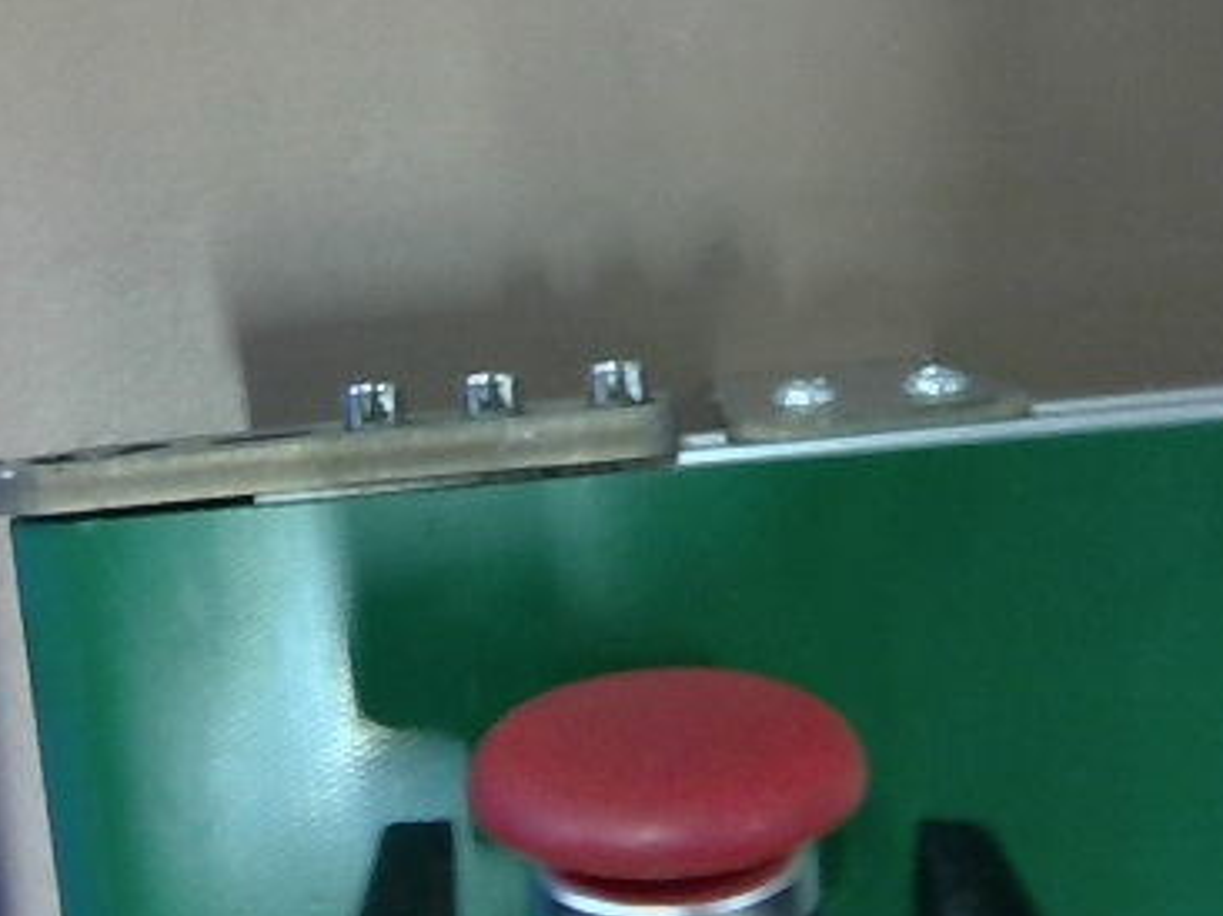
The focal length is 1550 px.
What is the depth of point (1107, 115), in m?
0.23
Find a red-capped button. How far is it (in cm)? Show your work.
Position in the image: (656, 780)
Edges: (472, 783), (863, 783)
Span in the image = 863 − 472 = 391 px
True span ≈ 3.9 cm
Distance = focal length × true span / span in the image = 1550 × 3.9 / 391 = 15.5 cm
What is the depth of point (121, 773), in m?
0.18
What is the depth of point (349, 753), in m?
0.18
